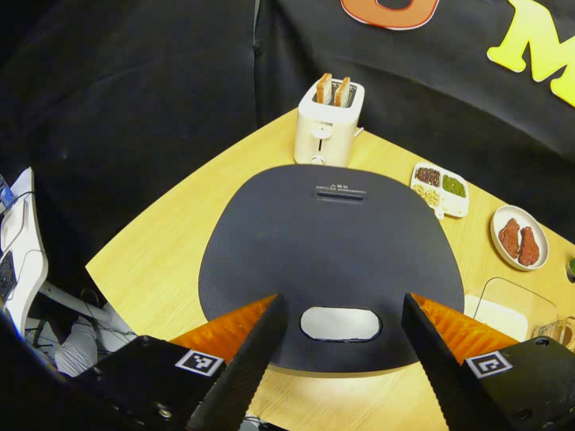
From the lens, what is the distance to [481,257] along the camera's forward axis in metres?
0.391

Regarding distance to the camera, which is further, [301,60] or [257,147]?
[301,60]

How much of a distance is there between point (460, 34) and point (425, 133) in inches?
14.89

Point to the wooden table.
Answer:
(167, 257)

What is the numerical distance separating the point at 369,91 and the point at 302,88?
0.261 m

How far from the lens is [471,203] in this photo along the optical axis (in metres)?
0.480

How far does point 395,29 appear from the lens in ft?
1.553

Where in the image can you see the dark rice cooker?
[324,241]

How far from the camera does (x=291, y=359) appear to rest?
6.16 inches

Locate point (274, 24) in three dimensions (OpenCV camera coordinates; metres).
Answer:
(-0.107, -0.741, 0.648)

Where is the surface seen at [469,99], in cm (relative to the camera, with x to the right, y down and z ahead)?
(48.8, -37.1, 49.5)

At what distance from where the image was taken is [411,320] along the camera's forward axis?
0.407 ft

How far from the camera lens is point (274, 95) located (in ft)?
2.936

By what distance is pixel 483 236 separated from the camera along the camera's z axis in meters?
0.422

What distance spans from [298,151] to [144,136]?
59.4cm

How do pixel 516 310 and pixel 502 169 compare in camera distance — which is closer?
pixel 516 310

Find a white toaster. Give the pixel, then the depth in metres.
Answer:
[328,121], 0.436 metres

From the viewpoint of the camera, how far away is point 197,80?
2.351ft

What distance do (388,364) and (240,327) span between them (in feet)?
0.376

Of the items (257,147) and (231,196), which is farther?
(257,147)

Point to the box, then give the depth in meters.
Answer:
[509,301], 0.298 meters
